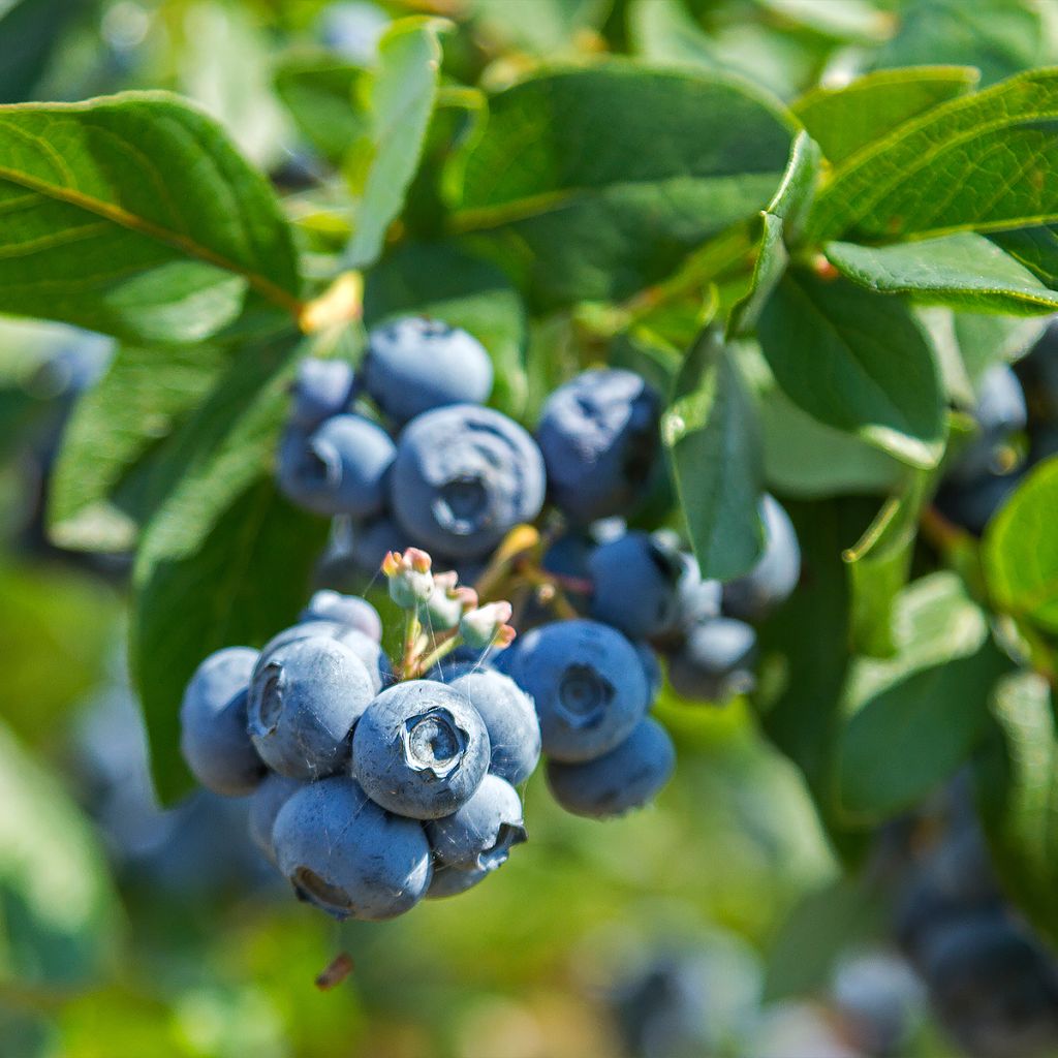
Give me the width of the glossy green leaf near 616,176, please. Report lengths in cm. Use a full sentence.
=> The true width of the glossy green leaf near 616,176 is 2.6 centimeters.
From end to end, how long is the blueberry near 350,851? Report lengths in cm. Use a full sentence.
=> In the real world, the longest dimension of the blueberry near 350,851 is about 1.5 centimeters.
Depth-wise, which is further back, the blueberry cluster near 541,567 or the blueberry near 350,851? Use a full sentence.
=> Of the blueberry cluster near 541,567 and the blueberry near 350,851, the more remote from the camera is the blueberry cluster.
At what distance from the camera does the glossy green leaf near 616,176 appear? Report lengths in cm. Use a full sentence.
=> The depth of the glossy green leaf near 616,176 is 22.9 centimeters.
